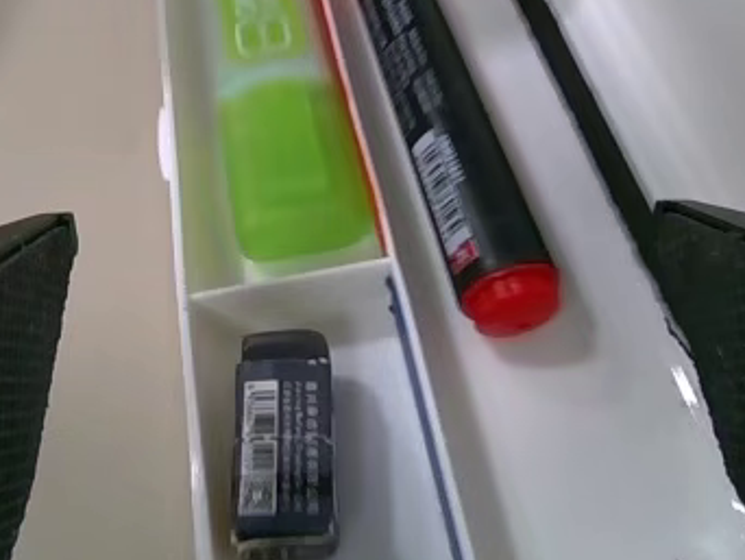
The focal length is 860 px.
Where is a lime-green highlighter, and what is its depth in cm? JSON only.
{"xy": [297, 190], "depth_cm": 15.0}
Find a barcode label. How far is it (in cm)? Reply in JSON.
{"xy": [432, 151], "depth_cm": 15.2}
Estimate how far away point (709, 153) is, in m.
0.136
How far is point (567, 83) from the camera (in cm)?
16.8
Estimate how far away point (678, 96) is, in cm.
14.3
